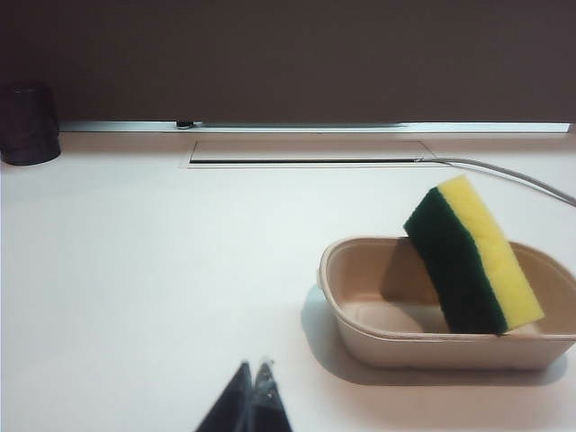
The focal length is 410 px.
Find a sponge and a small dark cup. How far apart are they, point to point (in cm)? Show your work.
Sponge: pixel (455, 262), depth ≈ 27.9 cm
Small dark cup: pixel (28, 123), depth ≈ 54.7 cm
Gap across the image ≈ 49.1 cm
Depth gap = 54.7 - 27.9 = 26.8 cm
Total distance = sqrt(gap across the image^2 + depth gap^2) = sqrt(49.1^2 + 26.8^2) = 55.9 cm
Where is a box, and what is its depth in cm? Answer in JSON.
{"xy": [359, 311], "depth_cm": 33.0}
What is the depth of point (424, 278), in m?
0.342
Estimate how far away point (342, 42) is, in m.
0.619
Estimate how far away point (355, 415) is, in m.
0.252
